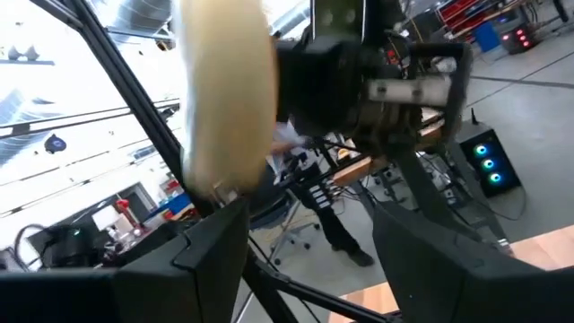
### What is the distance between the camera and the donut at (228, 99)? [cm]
9.3

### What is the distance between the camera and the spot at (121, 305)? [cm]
3.6

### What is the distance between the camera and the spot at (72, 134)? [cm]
453.8

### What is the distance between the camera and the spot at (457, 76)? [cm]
15.3

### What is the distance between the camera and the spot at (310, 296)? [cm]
55.3

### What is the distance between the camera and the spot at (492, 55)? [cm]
562.6

